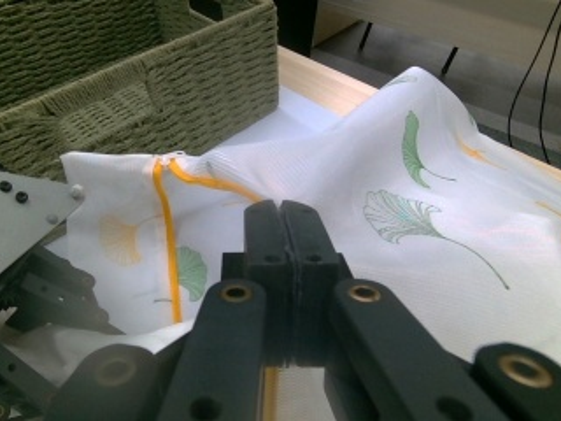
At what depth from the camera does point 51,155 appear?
0.944 ft

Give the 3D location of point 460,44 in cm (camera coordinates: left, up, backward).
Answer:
(-61.6, 57.3, -137.1)

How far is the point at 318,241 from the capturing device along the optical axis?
89mm

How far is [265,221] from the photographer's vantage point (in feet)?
0.319

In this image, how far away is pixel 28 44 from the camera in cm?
44.2

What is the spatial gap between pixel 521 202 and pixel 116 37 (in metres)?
0.522

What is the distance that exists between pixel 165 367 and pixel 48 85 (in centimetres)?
55.4

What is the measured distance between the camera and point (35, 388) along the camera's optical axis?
0.505 ft

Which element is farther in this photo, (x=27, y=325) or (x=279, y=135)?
(x=279, y=135)

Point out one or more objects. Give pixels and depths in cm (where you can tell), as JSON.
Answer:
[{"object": "basket", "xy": [92, 79], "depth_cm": 28.0}, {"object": "bag", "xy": [442, 176]}]

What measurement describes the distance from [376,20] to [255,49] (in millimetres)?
1333

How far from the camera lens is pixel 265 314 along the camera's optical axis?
0.066m

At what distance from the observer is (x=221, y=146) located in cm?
40.9

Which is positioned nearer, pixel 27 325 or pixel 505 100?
pixel 27 325

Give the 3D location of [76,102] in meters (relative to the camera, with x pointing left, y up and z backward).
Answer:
(0.158, 0.084, -0.280)

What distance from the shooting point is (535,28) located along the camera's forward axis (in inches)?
47.11

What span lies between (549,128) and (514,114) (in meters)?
0.119

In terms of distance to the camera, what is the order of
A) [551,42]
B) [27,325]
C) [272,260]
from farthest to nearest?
[551,42] → [27,325] → [272,260]
